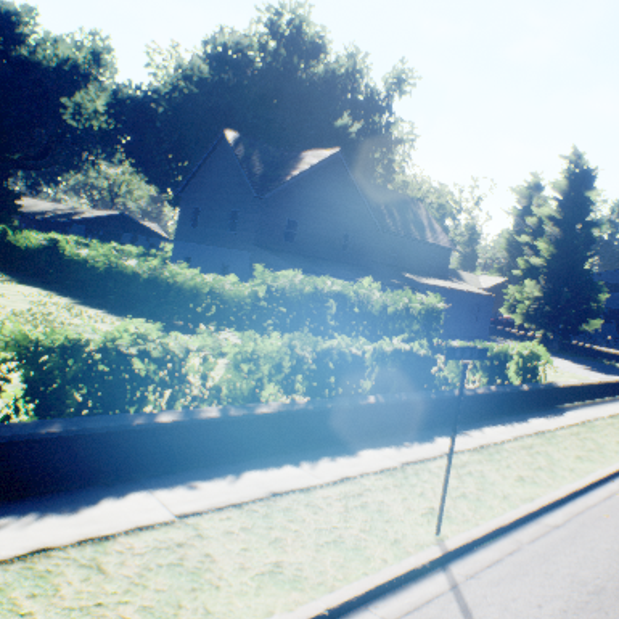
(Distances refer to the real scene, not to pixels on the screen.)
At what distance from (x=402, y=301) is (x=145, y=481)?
27.1 ft

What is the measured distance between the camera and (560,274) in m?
38.1

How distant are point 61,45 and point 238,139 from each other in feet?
133

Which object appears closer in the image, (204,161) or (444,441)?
(444,441)

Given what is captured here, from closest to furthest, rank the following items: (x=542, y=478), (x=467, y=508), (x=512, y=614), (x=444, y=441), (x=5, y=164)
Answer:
(x=512, y=614) < (x=467, y=508) < (x=542, y=478) < (x=444, y=441) < (x=5, y=164)

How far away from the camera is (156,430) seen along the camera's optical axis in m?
7.43

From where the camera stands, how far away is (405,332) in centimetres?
1332

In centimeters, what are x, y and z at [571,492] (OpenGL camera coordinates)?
(454, -315, -854)

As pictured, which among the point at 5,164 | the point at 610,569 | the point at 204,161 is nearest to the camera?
the point at 610,569

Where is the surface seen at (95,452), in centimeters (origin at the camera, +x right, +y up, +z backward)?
(-257, -173, -698)

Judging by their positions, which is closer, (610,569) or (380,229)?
(610,569)

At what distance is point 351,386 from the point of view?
1076 cm

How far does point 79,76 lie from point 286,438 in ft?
192

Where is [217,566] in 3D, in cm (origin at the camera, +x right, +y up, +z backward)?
(-84, -249, -542)

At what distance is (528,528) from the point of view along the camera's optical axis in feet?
23.8

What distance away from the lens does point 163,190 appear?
164 ft

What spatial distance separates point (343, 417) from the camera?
967 cm

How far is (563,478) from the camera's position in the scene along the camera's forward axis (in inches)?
360

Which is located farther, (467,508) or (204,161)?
(204,161)

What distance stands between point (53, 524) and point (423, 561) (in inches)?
155

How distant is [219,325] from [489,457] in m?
11.6

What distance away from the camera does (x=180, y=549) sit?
18.6 ft

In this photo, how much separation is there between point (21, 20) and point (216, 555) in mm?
69184
